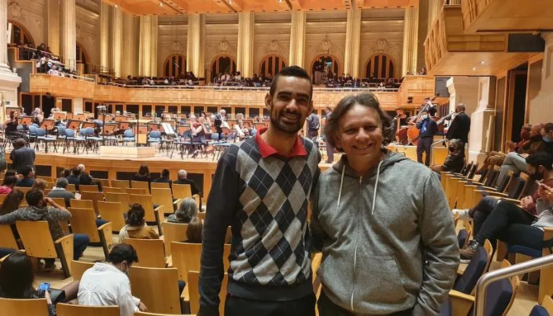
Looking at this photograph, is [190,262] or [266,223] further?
[190,262]

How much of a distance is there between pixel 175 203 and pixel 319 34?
21.9m

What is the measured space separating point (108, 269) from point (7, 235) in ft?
7.52

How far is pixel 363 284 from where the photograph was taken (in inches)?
57.9

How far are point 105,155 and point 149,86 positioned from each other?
13763mm

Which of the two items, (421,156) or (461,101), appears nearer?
(421,156)

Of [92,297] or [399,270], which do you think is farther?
[92,297]

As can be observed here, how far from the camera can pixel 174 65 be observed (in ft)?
95.0

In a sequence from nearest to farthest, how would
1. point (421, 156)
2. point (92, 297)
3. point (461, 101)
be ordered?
point (92, 297)
point (421, 156)
point (461, 101)

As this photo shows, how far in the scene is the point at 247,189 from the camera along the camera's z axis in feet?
5.21

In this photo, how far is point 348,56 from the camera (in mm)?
25375

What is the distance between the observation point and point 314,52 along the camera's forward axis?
26.6m

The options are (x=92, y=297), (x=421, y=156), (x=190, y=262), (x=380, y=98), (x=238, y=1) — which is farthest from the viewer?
(x=238, y=1)

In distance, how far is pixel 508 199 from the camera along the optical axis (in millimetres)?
4629

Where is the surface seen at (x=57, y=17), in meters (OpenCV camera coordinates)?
(-11.26, -7.20, 22.81)

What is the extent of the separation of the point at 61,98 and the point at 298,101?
20.7 m

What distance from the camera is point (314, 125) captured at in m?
11.1

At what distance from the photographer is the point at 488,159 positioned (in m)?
7.38

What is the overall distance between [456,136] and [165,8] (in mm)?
21691

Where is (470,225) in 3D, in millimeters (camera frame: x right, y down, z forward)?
(2149, 751, 4918)

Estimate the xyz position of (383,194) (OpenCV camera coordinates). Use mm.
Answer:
(356, 123, 1482)

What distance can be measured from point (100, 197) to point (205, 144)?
220 inches

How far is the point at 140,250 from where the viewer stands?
392 centimetres
